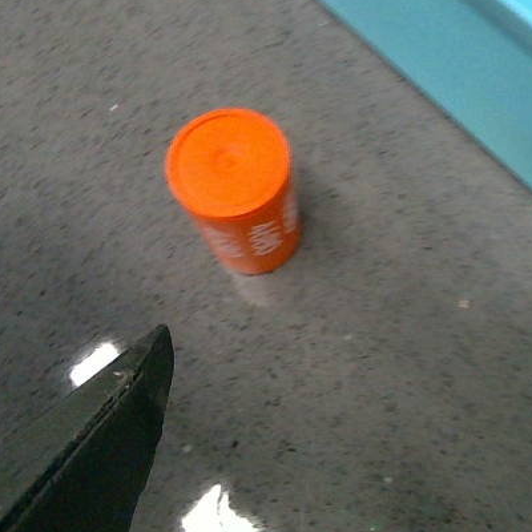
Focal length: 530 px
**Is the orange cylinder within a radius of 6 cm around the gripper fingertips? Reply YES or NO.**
NO.

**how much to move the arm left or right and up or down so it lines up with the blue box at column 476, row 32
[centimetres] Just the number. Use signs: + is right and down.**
(+5.1, -2.7)

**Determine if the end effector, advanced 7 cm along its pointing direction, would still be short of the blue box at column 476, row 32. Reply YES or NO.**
YES.

